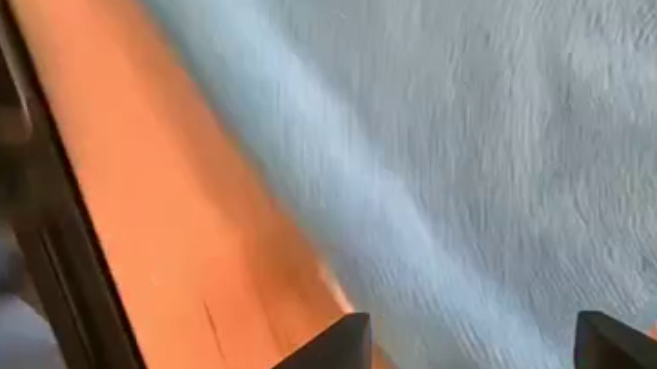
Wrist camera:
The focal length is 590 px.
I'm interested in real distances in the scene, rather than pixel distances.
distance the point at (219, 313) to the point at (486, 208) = 8 centimetres
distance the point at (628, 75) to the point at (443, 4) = 5 centimetres
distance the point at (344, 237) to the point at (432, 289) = 3 centimetres
